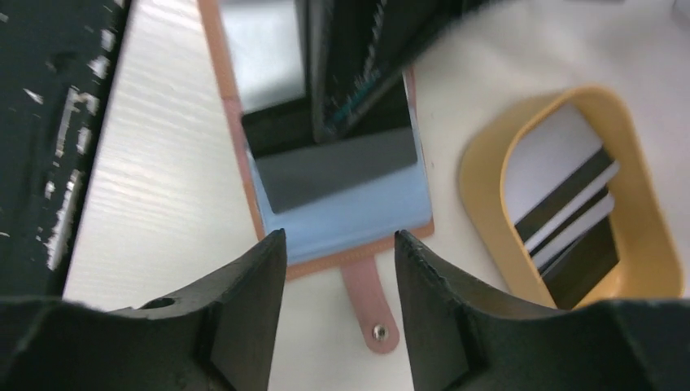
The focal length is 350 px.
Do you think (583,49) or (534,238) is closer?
(534,238)

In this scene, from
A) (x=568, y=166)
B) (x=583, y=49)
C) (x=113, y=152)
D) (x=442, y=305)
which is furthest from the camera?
(x=583, y=49)

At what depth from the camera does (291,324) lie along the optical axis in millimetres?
201

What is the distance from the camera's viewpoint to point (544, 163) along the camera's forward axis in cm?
21.2

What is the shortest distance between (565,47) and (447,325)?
245mm

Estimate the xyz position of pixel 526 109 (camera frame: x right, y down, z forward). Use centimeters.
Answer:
(10.4, -5.0, 20.0)

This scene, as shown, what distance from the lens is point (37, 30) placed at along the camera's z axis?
0.148 m

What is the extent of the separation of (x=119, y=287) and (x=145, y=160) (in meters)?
0.064

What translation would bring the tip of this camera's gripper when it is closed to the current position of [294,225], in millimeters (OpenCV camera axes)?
(-24, -2, 34)

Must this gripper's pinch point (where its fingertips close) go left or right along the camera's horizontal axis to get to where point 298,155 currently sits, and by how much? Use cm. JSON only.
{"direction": "left", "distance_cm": 2.1}

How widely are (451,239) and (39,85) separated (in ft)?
0.748

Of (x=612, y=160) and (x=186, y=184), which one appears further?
(x=612, y=160)

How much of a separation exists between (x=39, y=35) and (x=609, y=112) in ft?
0.958

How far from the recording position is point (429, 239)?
0.222 metres

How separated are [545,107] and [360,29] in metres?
0.110

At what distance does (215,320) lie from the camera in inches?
2.55

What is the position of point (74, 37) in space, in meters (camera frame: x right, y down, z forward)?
(-0.117, -0.069, 0.152)

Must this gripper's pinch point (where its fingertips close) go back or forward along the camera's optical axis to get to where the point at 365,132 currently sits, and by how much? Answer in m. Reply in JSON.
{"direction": "forward", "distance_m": 0.039}

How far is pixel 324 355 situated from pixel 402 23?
0.183 metres

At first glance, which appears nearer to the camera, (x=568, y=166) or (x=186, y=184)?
(x=186, y=184)

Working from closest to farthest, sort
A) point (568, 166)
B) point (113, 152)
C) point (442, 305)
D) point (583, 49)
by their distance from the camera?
point (442, 305) < point (113, 152) < point (568, 166) < point (583, 49)

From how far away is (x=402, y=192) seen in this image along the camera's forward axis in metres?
0.200

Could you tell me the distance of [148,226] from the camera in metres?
0.172

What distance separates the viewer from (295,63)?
0.599ft

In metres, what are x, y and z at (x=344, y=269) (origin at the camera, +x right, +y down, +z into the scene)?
(0.001, 0.042, 0.206)

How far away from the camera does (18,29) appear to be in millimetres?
146

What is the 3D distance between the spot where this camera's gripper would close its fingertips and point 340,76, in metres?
0.070
